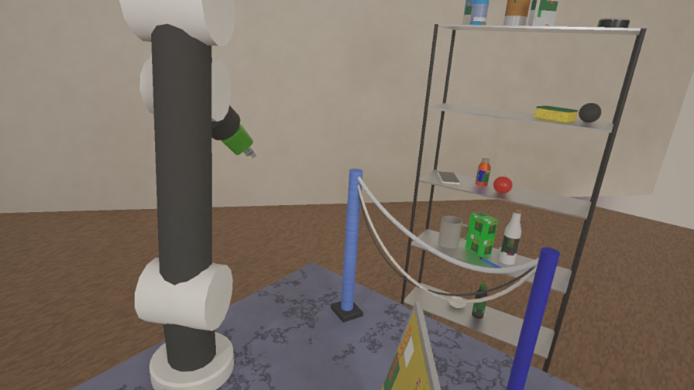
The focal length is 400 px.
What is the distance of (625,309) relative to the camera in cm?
238.9

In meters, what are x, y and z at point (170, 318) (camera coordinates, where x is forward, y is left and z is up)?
(0.623, 0.275, -0.192)

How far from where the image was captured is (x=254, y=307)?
90.1 cm

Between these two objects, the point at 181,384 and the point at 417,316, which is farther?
the point at 181,384

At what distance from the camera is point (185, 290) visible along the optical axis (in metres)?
0.613

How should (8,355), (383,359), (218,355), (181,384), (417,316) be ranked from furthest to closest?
1. (8,355)
2. (383,359)
3. (218,355)
4. (181,384)
5. (417,316)

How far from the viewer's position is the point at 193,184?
0.591m

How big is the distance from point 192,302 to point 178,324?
0.062 metres

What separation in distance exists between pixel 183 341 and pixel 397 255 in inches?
90.65

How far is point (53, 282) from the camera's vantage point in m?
2.318

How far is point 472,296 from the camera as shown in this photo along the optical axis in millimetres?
2420

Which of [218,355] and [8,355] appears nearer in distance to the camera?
[218,355]

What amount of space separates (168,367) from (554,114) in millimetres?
1342

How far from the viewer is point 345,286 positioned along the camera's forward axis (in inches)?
34.04

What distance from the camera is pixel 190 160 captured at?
58.1 centimetres

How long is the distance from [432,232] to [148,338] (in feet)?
4.751

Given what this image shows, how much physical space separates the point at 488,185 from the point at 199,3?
1.349 metres

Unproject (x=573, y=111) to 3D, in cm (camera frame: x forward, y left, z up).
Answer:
(134.7, -76.2, 28.0)

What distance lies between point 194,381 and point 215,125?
445 mm

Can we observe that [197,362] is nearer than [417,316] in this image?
No

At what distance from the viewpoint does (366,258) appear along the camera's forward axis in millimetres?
2799

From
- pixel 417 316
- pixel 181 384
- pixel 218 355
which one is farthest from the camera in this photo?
pixel 218 355

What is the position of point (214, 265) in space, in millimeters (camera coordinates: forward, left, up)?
(651, 214, -115)
